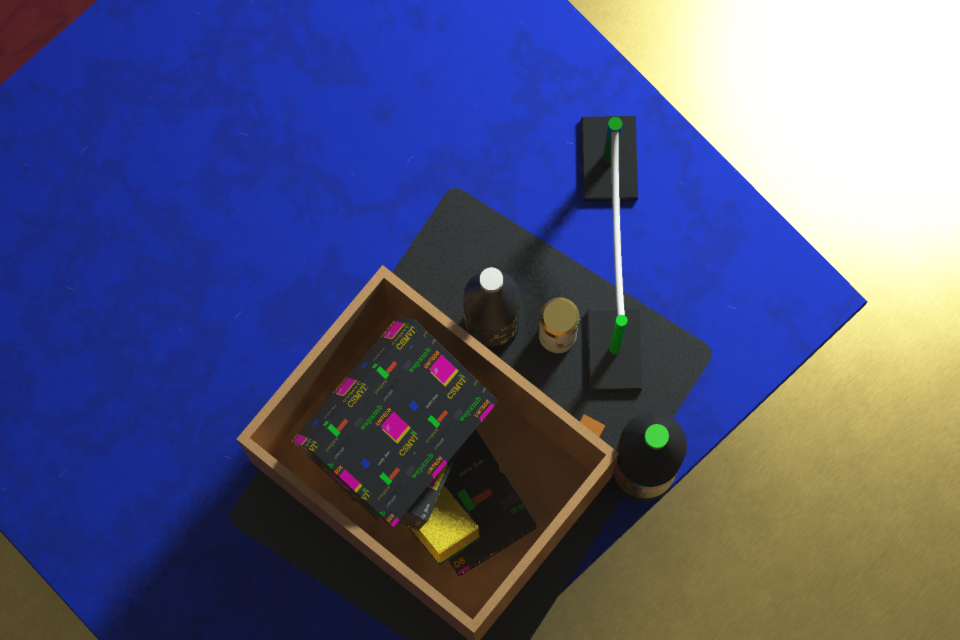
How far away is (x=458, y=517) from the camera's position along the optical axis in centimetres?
339.6

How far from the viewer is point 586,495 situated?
3296 mm

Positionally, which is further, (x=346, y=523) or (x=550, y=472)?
(x=550, y=472)

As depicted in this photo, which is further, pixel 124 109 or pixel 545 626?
pixel 545 626

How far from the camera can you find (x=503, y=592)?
3249mm

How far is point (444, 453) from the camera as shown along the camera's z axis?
328.9 cm

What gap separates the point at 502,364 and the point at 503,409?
21.8 centimetres

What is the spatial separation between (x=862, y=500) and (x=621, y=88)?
104.1 centimetres

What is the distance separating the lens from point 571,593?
4271 mm

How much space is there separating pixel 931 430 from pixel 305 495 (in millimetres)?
1448

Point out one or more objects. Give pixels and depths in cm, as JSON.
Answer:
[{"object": "can", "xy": [558, 325], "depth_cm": 340.7}, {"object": "bottle", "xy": [492, 309], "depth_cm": 332.4}]

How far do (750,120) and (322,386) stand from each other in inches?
49.35

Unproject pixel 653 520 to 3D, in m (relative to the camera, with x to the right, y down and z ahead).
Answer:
(0.296, 0.342, 4.295)

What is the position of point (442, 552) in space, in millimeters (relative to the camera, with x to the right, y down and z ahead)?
(-50, 311, 3372)

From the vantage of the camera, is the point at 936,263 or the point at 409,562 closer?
the point at 409,562

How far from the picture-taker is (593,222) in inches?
140.68

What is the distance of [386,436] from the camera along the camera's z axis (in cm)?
325.4

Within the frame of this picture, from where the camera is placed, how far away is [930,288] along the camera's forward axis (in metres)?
4.373
